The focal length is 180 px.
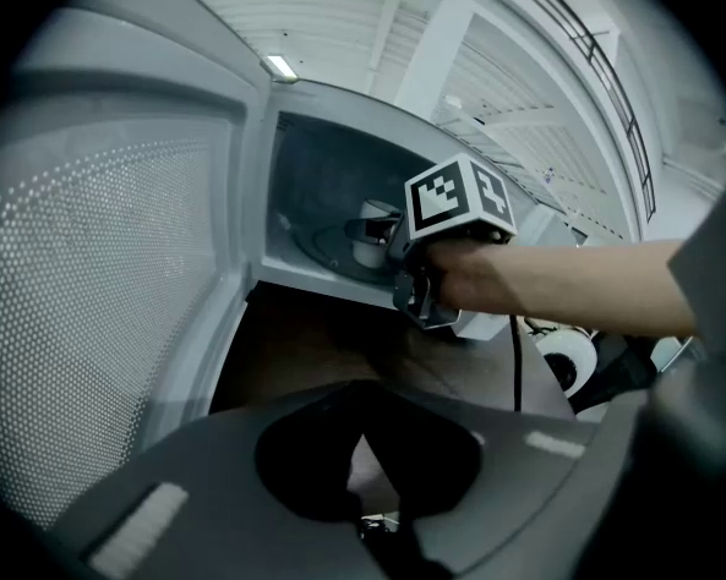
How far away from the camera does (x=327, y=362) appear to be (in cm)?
18.6

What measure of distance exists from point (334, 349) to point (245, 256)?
0.468 ft

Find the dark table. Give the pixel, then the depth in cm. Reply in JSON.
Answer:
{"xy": [316, 348], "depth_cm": 19.5}

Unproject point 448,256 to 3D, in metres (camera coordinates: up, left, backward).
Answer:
(0.032, -0.079, -0.161)

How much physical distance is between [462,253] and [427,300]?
0.06 m

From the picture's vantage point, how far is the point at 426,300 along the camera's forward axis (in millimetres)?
190

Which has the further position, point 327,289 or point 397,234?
point 327,289

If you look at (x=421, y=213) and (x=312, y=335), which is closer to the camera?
(x=421, y=213)

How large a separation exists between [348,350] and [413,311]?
8.7 centimetres

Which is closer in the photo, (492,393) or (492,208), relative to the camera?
(492,208)

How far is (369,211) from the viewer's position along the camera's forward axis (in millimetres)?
231

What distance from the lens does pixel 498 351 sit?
0.30m

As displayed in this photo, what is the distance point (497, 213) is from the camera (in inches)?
5.02

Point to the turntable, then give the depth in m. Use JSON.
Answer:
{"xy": [329, 241], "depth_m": 0.317}

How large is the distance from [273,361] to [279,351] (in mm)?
13

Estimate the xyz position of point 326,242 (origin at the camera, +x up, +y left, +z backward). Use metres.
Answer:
(0.081, 0.063, -0.309)

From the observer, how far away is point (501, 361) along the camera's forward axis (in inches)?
11.26

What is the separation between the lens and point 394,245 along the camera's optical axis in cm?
19.4

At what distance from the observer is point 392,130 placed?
0.14 metres
